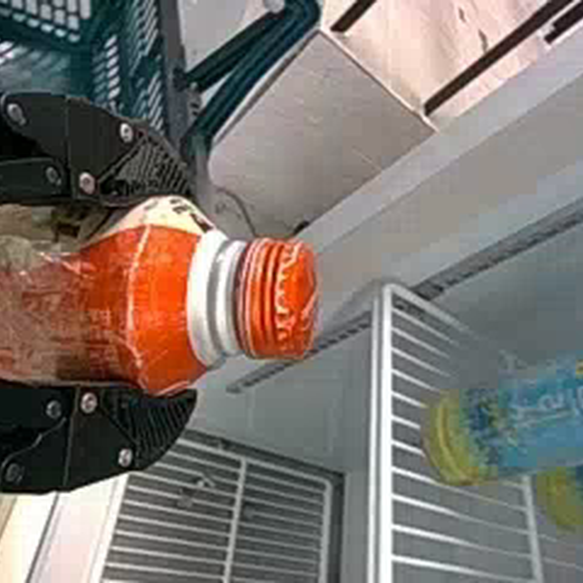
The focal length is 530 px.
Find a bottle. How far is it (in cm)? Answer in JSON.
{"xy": [74, 295], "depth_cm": 13.3}
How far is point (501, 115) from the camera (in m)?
0.300
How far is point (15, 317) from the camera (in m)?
0.138
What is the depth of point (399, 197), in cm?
34.6
